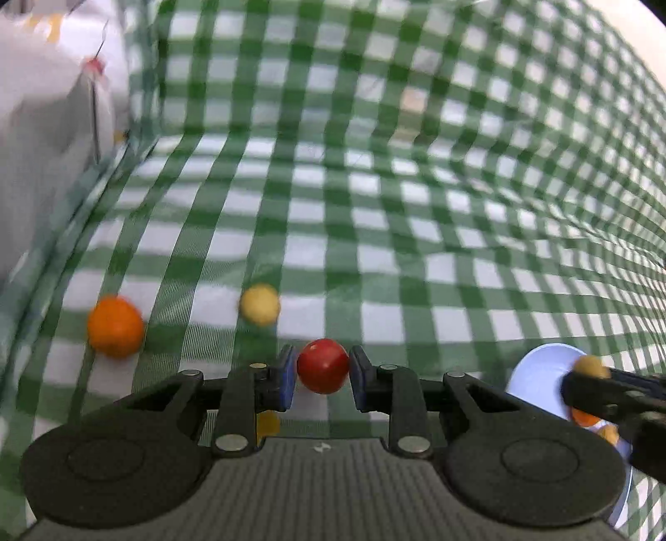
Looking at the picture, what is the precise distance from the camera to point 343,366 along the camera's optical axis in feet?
0.47

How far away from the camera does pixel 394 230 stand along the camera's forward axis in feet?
0.95

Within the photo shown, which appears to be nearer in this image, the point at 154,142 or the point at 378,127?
the point at 154,142

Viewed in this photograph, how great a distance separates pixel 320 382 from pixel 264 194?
20.2 centimetres

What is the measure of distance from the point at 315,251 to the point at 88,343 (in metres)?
0.19

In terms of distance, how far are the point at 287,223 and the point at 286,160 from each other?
11.0 centimetres

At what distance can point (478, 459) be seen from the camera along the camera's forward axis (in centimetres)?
4.8

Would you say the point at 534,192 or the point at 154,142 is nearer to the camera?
the point at 154,142

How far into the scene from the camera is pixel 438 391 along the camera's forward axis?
0.307ft

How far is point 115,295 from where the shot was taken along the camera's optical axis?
0.18 metres

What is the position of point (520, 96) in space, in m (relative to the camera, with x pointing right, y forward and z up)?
(0.285, 0.328, 0.266)

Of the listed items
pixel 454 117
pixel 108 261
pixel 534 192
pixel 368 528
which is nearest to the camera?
pixel 368 528

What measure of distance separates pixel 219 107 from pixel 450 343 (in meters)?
0.36

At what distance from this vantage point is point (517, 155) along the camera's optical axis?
0.39 m

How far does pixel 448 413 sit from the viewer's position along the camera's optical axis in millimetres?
83

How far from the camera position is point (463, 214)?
336mm

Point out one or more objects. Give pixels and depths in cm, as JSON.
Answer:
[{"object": "red ball", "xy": [324, 366], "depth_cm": 14.2}, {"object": "green checked cloth", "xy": [374, 249], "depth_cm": 26.6}]

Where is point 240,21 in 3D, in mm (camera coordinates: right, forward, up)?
(-99, 255, 296)
